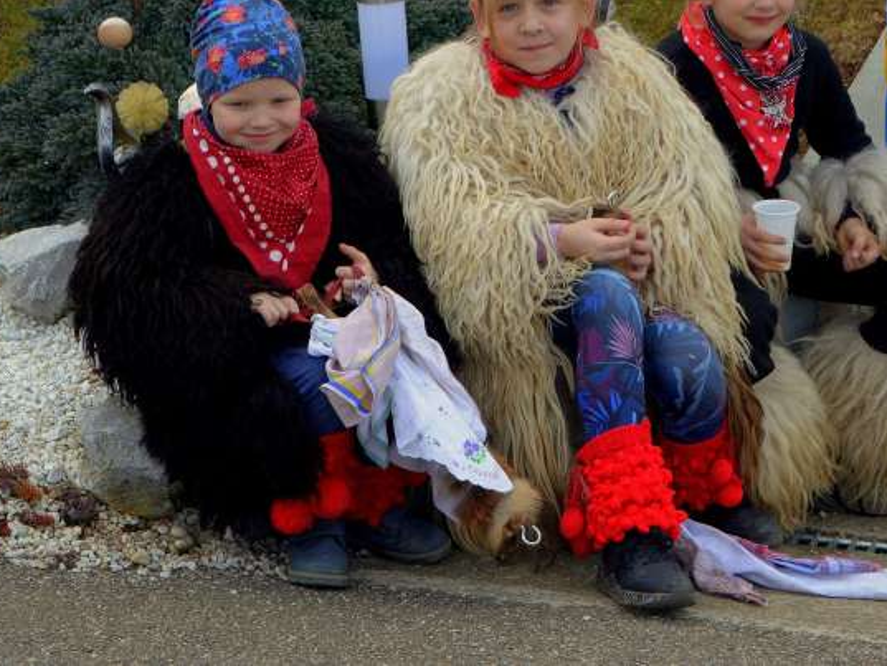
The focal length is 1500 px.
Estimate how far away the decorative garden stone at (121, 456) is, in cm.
333.0
